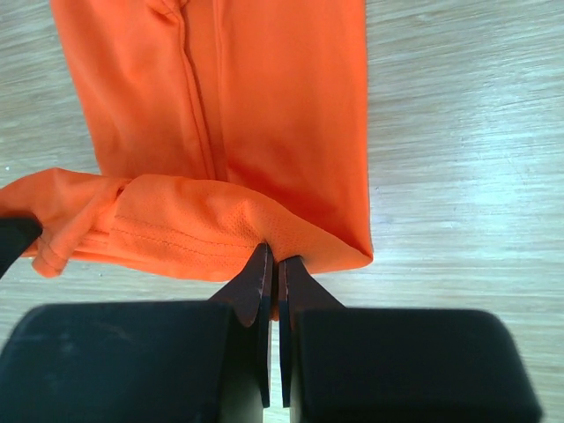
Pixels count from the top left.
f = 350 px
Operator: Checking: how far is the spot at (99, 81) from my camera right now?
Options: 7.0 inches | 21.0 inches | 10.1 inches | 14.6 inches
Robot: 10.1 inches
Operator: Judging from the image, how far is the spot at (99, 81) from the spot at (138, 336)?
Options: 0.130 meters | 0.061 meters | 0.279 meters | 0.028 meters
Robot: 0.279 meters
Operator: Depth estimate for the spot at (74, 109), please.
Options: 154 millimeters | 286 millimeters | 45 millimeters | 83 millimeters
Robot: 286 millimeters
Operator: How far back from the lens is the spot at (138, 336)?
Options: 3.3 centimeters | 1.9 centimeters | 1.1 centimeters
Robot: 3.3 centimeters
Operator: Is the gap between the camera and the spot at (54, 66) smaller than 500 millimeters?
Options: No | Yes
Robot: Yes
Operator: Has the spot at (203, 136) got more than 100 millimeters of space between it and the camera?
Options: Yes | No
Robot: Yes
